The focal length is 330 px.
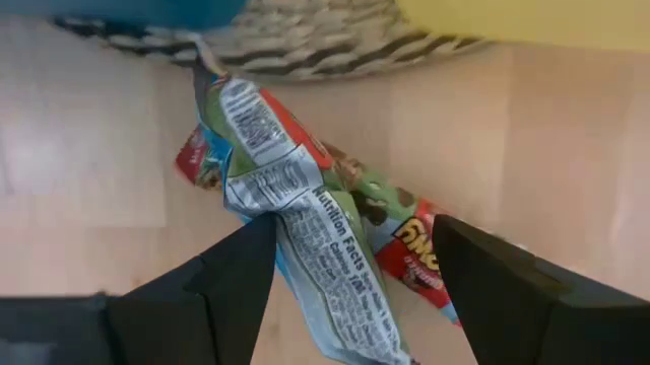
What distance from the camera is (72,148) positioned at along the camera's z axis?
13.1cm

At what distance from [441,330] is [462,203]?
0.185ft

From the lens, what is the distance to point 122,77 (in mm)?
127

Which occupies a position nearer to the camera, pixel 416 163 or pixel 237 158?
pixel 237 158

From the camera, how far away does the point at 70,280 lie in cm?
13.9

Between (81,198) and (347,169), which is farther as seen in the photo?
(81,198)

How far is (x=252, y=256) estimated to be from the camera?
87 mm

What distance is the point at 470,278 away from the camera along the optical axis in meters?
0.084

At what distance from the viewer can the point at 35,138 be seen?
0.130m

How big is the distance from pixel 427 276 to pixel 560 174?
7.1cm

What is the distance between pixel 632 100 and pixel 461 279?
0.108 meters

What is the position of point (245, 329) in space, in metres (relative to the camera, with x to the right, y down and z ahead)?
(-0.021, 0.038, 0.085)

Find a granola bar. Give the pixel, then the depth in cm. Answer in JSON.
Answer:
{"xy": [305, 203], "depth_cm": 9.8}

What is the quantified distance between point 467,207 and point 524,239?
2.8cm

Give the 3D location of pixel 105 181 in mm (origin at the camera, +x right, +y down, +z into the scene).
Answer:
(-89, -1, 133)

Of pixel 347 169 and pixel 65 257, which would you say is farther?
pixel 65 257

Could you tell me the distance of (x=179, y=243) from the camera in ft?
0.448

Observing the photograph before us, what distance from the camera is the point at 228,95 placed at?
9.7cm
